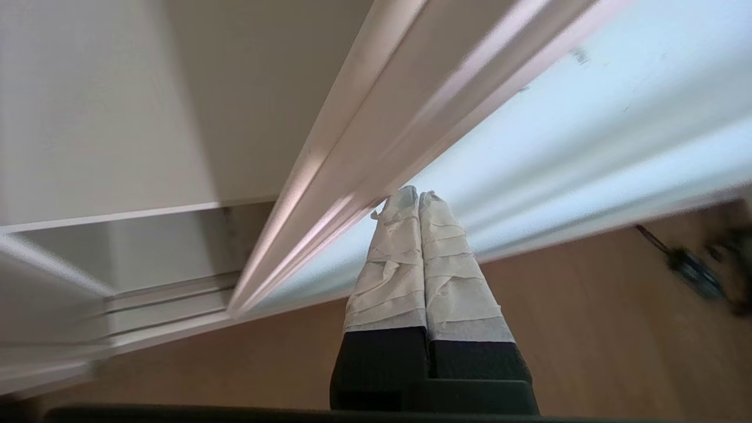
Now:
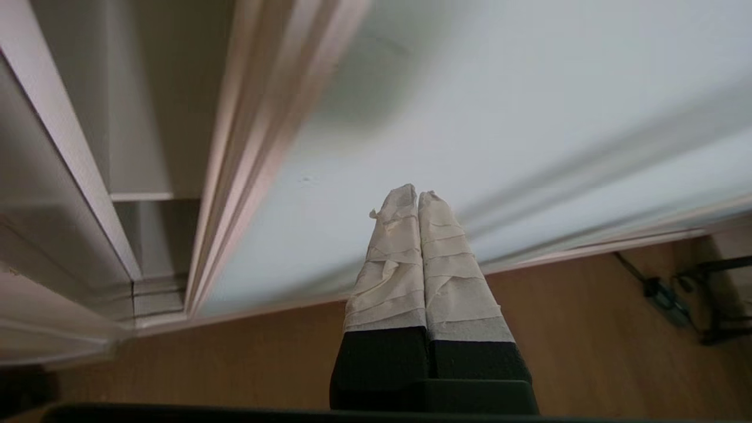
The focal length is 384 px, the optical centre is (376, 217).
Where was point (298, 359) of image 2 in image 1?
[298, 362]
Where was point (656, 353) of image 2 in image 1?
[684, 328]
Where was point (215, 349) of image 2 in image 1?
[209, 358]
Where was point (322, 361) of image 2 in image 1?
[323, 362]
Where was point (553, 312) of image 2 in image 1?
[571, 292]
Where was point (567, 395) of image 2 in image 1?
[589, 378]
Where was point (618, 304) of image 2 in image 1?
[641, 279]
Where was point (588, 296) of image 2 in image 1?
[608, 273]
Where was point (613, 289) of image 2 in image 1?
[635, 263]
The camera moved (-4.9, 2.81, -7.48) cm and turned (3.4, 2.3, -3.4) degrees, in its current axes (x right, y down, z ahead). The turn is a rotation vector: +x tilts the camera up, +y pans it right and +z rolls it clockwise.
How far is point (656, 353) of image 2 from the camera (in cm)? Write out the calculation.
In image 1: (684, 328)
Lens distortion: small
With the camera's turn undone = (684, 328) rotated by (-3.4, -2.3, 3.4) degrees = (658, 367)
Disparity in y = 367 − 353 = 14 px
Pixels from centre = 367 − 217 = 150 px
Depth = (focal length × move down − pixels from centre × move ahead) / disparity = (384 × 2.81 − 150 × (-7.48)) / 14 = (1079.04 − (-1122)) / 14 = 2201.04 / 14 = 157.2 cm
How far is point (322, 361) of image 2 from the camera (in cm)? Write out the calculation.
In image 1: (323, 362)
Lens distortion: small
With the camera's turn undone = (323, 362) rotated by (-3.4, -2.3, 3.4) degrees = (296, 386)
Disparity in x = 296 − 322 = -26 px
Pixels from centre = 296 − 376 = -80 px
Depth = (focal length × move right − pixels from centre × move ahead) / disparity = (384 × (-4.9) − (-80) × (-7.48)) / (-26) = (-1881.6 − 598.4) / (-26) = -2480 / (-26) = 95.4 cm
